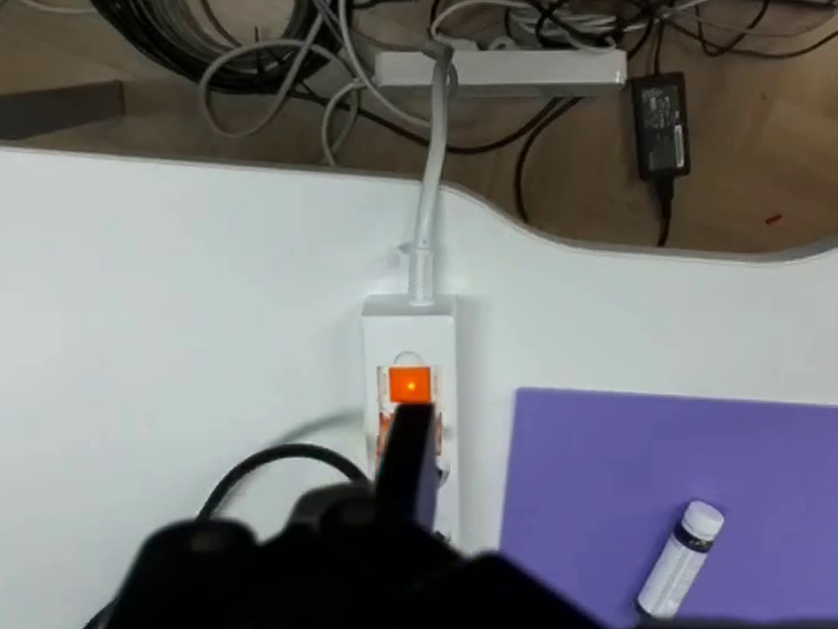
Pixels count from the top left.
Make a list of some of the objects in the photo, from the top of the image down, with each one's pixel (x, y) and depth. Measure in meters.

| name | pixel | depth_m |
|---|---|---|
| white power strip | [522, 73] | 1.051 |
| black power adapter | [660, 112] | 1.110 |
| white power strip | [410, 349] | 0.427 |
| white glue stick | [683, 555] | 0.494 |

